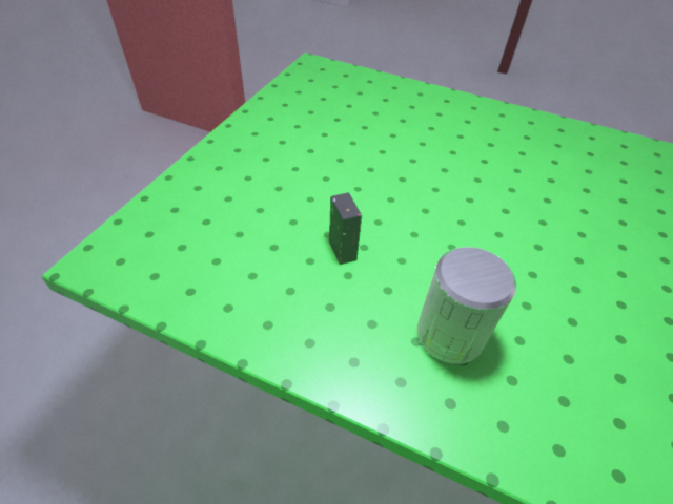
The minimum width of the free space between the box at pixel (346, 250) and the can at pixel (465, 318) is 107 millimeters.
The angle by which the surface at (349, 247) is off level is 90°.
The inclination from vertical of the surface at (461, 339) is 0°.
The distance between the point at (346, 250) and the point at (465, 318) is 180 millimeters.
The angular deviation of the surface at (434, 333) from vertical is 0°.
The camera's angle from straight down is 42°.
